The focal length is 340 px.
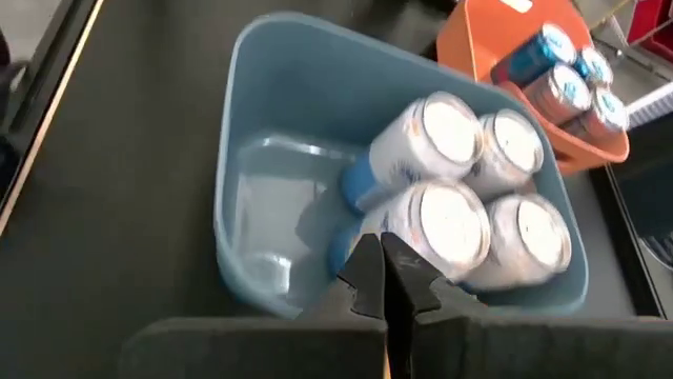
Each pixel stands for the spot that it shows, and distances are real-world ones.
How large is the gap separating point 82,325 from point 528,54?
454 millimetres

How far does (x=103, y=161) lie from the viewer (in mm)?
247

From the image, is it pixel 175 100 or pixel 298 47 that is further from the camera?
pixel 175 100

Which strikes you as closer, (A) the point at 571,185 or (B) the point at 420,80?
(B) the point at 420,80

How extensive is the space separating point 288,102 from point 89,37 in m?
0.175

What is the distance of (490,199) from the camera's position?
28.5 centimetres

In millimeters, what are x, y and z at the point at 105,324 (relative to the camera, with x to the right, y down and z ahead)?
(-148, 83, 210)

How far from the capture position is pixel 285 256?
274 mm

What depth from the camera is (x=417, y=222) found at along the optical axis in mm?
198

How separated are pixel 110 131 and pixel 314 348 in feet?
0.950

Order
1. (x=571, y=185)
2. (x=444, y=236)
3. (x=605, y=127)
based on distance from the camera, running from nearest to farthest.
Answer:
(x=444, y=236)
(x=605, y=127)
(x=571, y=185)

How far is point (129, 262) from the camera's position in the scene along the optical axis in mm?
229

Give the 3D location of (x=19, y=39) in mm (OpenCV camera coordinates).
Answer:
(-243, -113, 253)

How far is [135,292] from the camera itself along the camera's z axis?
224 mm

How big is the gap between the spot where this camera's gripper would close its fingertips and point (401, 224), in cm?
9.6

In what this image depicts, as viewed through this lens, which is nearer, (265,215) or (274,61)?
(274,61)

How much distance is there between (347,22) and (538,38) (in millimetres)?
223

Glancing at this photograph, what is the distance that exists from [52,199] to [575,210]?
612 millimetres

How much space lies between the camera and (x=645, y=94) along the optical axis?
3244mm

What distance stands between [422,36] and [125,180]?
0.436 metres

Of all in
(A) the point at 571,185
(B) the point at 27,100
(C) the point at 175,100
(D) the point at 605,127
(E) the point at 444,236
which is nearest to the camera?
(E) the point at 444,236

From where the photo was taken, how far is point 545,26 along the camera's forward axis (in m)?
0.361

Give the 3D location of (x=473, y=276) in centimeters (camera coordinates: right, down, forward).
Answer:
(10.0, 6.5, 26.0)

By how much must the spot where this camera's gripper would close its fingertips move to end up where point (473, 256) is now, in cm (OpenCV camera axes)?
(6.8, 2.1, 9.5)

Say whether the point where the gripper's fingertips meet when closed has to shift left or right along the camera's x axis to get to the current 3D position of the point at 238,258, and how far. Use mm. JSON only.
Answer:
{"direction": "left", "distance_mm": 90}

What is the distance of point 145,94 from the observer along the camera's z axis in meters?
0.281

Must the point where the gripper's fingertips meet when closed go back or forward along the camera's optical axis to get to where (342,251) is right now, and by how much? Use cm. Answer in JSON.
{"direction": "forward", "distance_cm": 15.5}
